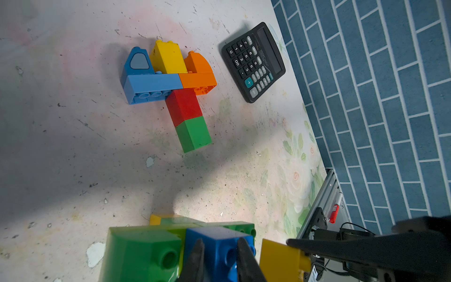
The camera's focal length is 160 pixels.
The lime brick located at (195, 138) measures 0.043 m across.
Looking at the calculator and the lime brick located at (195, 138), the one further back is the calculator.
